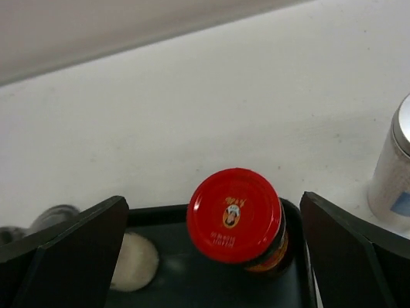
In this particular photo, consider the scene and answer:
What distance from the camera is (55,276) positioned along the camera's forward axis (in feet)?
0.287

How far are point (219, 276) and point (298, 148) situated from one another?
0.559 feet

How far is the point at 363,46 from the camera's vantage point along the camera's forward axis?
1.280ft

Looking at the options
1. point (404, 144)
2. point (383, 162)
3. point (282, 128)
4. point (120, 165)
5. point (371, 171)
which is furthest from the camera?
point (120, 165)

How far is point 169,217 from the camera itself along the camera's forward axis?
36.0 cm

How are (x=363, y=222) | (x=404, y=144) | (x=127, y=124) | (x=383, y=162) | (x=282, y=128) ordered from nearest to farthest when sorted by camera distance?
(x=363, y=222), (x=404, y=144), (x=383, y=162), (x=282, y=128), (x=127, y=124)

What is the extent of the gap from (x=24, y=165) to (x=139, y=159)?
0.701ft

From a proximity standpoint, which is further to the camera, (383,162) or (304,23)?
(304,23)

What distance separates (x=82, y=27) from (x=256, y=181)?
1.579 feet

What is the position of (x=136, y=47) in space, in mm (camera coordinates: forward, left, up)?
(549, 120, 188)

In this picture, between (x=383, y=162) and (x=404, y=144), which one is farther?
(x=383, y=162)

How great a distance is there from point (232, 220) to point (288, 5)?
1.319 feet

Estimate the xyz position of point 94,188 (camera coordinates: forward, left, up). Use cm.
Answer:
(43.3, 15.4, -4.8)

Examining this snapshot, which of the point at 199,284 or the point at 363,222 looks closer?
the point at 363,222

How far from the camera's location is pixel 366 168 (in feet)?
1.044

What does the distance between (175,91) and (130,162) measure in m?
0.125

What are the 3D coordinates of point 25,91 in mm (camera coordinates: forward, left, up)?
(602, 344, 121)

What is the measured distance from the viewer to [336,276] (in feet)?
0.325

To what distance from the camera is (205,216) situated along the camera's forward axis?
21.1 cm

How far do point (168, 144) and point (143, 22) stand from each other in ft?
0.804

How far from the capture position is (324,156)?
0.341 m

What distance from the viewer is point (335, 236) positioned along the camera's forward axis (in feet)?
0.326

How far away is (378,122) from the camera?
33.7 cm
